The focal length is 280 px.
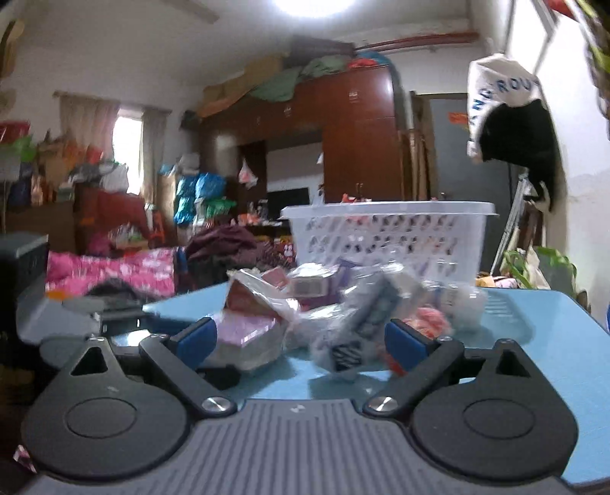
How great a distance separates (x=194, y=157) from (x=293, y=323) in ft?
13.202

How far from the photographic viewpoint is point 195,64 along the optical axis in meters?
3.212

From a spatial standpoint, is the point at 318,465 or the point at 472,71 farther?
the point at 472,71

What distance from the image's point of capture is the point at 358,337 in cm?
19.0

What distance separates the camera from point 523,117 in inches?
37.76

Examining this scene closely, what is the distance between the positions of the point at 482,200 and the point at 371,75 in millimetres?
1637

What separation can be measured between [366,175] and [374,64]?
119.9cm

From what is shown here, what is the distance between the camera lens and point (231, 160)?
11.254ft

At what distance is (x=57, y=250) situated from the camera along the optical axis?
6.825 ft

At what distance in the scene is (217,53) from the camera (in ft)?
9.927

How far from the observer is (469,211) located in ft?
0.881

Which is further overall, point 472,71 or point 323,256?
point 472,71

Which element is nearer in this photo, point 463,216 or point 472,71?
point 463,216

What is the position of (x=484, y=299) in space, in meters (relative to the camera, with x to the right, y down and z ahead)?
(0.172, 0.042, 0.226)

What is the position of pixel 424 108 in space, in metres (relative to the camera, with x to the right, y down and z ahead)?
(1.318, -1.582, 2.588)

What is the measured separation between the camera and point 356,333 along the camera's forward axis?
0.190 meters

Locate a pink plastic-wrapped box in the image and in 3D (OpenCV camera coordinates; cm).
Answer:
(248,331), at (-4.2, 5.9, 21.1)

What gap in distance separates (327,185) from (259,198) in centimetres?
118.5
